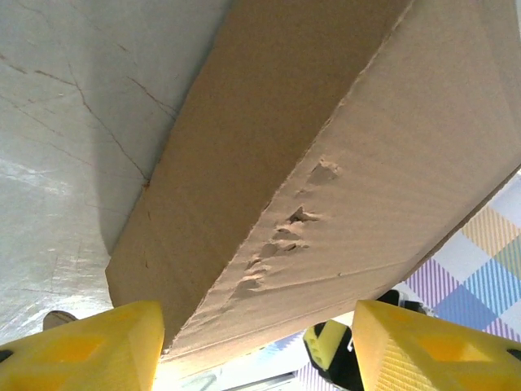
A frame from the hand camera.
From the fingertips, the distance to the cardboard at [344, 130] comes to 5.7 centimetres.
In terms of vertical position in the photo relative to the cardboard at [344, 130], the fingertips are further down.
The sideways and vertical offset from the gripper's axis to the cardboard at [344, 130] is 2.2 centimetres right and 5.2 centimetres up.
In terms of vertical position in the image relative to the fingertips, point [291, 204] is further up.
